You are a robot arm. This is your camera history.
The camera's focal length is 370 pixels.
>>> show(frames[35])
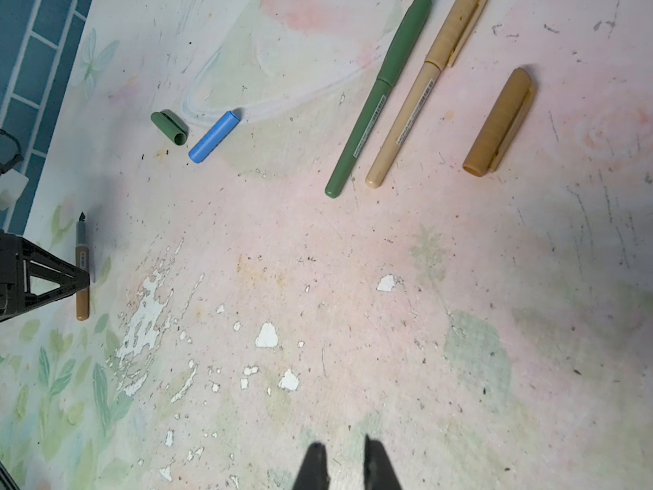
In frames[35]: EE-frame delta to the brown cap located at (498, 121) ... Right: 9.1 cm, then up: 5.6 cm, then forward: 15.0 cm.
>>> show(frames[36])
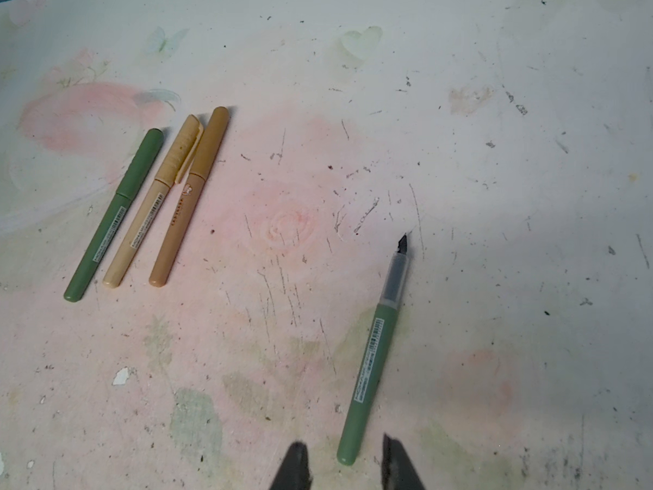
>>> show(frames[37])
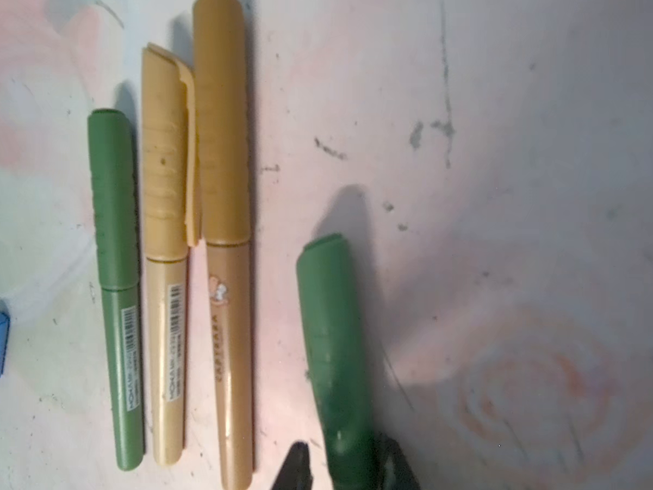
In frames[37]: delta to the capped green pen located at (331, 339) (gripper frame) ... Left: 0.1 cm, then up: 3.1 cm, then forward: 0.7 cm.
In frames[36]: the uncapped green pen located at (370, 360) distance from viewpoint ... 20.1 cm.
